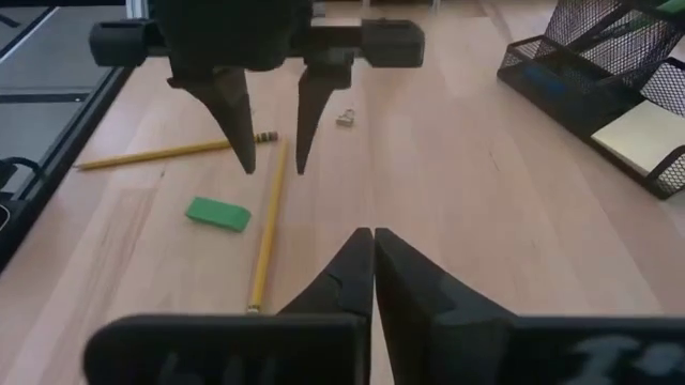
The thin green block seen at 210,212 lies to the gripper's left.
The left/right displacement of the yellow pencil seen at 268,137 relative to the tool tip is 8.3cm left.
The approach depth from the fingertips to the thin green block seen at 210,212 is about 16.1cm.
From the viewpoint of this photo, the yellow pencil seen at 268,137 is 34.0cm away.
